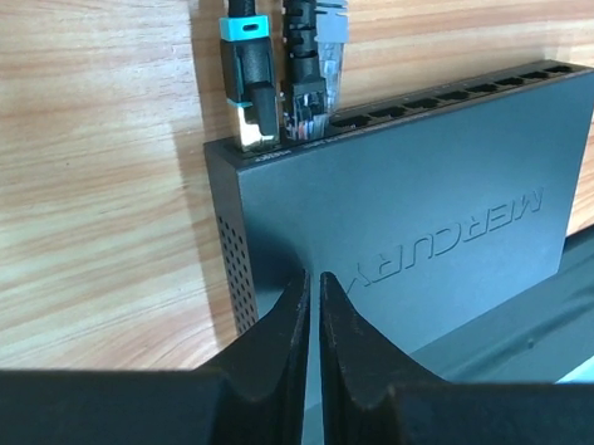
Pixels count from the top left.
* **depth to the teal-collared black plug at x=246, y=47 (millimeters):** 123
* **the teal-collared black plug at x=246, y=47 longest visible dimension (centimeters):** 3.2
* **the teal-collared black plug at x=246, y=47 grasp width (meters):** 0.013
